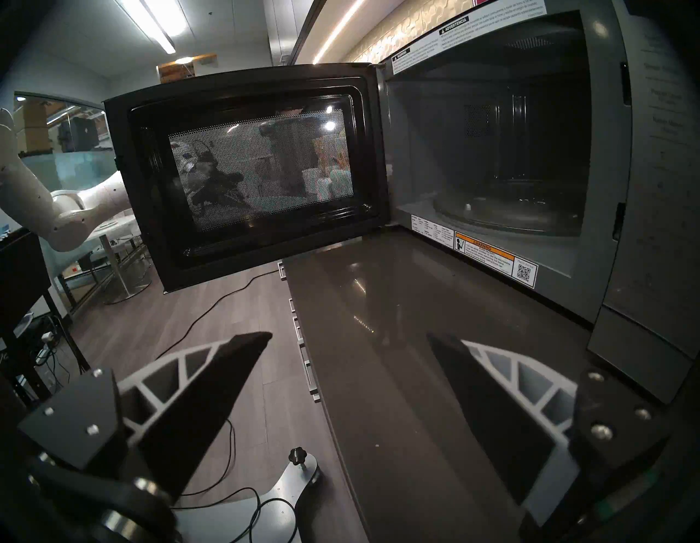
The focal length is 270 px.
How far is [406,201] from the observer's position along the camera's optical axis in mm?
521

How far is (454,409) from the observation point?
17.8cm

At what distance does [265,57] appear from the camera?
3834mm

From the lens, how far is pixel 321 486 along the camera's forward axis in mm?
830

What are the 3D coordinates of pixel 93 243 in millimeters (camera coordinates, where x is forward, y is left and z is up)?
(2746, 3068, 261)

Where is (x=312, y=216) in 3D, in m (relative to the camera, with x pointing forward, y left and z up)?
(0.472, 0.060, 0.087)

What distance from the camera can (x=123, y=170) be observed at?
1.040 feet

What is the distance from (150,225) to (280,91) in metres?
0.276

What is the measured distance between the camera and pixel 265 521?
2.180 feet

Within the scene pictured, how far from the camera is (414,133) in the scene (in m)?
0.474

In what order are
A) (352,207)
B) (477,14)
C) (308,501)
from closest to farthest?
1. (477,14)
2. (352,207)
3. (308,501)

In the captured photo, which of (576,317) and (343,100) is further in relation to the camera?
(343,100)

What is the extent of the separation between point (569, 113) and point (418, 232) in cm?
39.2

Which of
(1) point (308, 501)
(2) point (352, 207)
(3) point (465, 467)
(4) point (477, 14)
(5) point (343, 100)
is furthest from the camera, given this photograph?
(1) point (308, 501)

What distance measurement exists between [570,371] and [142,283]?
3.576 meters

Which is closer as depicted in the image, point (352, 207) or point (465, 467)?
point (465, 467)

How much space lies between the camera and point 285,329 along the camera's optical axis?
1.697 m

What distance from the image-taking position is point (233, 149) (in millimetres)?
385

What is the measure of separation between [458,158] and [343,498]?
3.476 ft

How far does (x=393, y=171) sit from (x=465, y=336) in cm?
35.1

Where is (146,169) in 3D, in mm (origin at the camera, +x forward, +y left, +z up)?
(333, 279, 133)

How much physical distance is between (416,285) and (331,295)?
0.359 ft

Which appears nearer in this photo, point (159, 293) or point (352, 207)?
point (352, 207)
